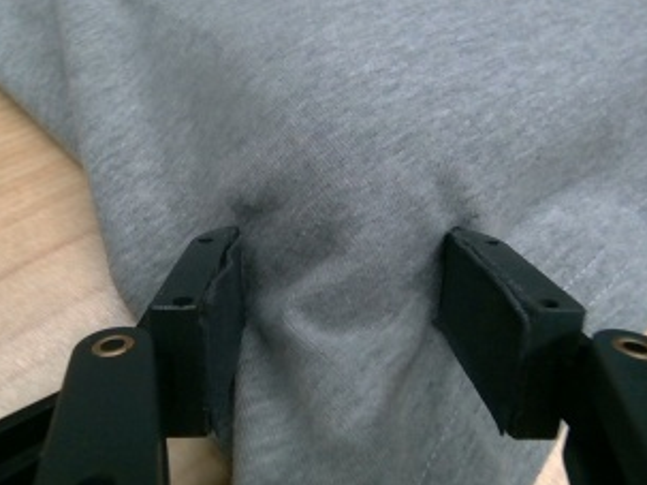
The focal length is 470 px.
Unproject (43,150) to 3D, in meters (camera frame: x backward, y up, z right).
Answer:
(-0.120, 0.025, -0.076)

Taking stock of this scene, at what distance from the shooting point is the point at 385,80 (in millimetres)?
105

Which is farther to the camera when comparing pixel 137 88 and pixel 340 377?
pixel 137 88

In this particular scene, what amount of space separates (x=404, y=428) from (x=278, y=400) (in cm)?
2.4

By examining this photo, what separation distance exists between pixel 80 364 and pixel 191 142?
0.054 m

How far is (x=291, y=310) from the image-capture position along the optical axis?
8.9 centimetres

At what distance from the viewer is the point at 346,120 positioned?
10.0cm

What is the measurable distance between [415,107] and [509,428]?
59 mm

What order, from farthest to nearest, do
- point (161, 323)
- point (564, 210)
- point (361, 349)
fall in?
point (564, 210) > point (361, 349) > point (161, 323)

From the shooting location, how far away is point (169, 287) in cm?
7.2

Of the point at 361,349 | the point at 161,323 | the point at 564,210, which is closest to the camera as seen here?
the point at 161,323

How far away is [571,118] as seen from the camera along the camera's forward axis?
4.47 inches

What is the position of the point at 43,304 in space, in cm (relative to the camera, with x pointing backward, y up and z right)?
(-10.2, -1.4, -6.4)

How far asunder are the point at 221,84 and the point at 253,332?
0.194ft

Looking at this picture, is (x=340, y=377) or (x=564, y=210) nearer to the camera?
(x=340, y=377)

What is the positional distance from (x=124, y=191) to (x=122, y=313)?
0.026 metres

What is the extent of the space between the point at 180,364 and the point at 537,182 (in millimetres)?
81

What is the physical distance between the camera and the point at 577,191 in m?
0.111

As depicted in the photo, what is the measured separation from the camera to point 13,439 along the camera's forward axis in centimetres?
5.9

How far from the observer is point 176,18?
105mm

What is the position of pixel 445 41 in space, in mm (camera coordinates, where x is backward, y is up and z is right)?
(-100, 43, 26)

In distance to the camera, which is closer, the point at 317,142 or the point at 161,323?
the point at 161,323

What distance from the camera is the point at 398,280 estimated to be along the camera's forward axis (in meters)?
0.090
